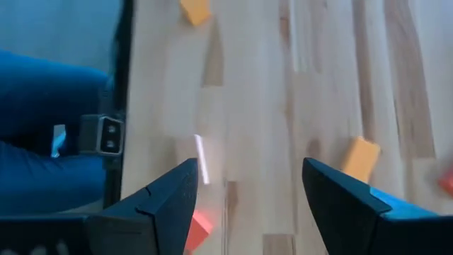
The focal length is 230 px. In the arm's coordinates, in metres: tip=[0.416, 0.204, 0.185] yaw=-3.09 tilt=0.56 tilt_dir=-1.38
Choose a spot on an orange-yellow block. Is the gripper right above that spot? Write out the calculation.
Orange-yellow block: at (364, 152)
Spot straight below the gripper: (251, 171)
Error right in the picture ≈ 0.137 m
Error up in the picture ≈ 0.024 m
Picture right, in the arm's axes = (cos(yaw), sin(yaw)) = (cos(-3.09), sin(-3.09)) = (-0.999, -0.052)
Picture up, in the arm's axes = (-sin(yaw), cos(yaw)) = (0.052, -0.999)
Move = error right * picture right + error up * picture up = 0.137 * (-0.999, -0.052) + 0.024 * (0.052, -0.999) = (-0.136, -0.031) m
New position = tip + move = (0.416, 0.204) + (-0.136, -0.031) = (0.280, 0.173) m
Length of the move = sqrt((-0.136)^2 + (-0.031)^2) = 0.139 m
Lined up (within 0.02 m)? 0.139 >= 0.02, so no
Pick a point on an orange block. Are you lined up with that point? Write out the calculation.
Orange block: at (195, 15)
Spot straight below the gripper: (251, 171)
Error right in the picture ≈ -0.076 m
Error up in the picture ≈ 0.216 m
Picture right, in the arm's axes = (cos(yaw), sin(yaw)) = (cos(-3.09), sin(-3.09)) = (-0.999, -0.052)
Picture up, in the arm's axes = (-sin(yaw), cos(yaw)) = (0.052, -0.999)
Move = error right * picture right + error up * picture up = -0.076 * (-0.999, -0.052) + 0.216 * (0.052, -0.999) = (0.087, -0.212) m
New position = tip + move = (0.416, 0.204) + (0.087, -0.212) = (0.503, -0.008) m
Length of the move = sqrt(0.087^2 + (-0.212)^2) = 0.229 m
Lined up (within 0.02 m)? 0.229 >= 0.02, so no
